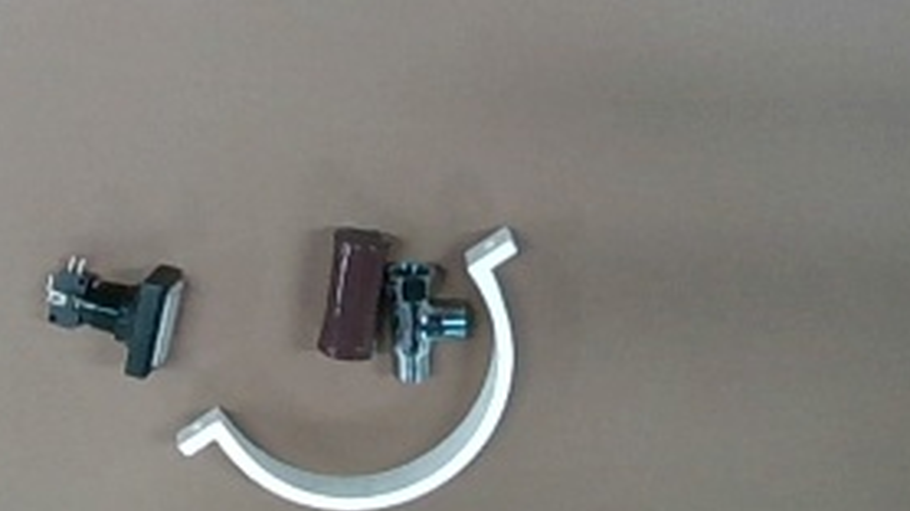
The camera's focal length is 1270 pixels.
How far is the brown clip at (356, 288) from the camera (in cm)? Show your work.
Physical size ≈ 6.3 cm
Edges: (347, 357), (365, 231)
Size in the image = √((365 − 347)² + (357 − 231)²) = 127 px
Distance from the camera = focal length × physical size / size in the image = 1270 × 6.3 / 127 = 63.0 cm
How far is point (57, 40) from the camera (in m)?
0.625
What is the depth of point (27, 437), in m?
0.664
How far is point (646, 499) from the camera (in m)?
0.667
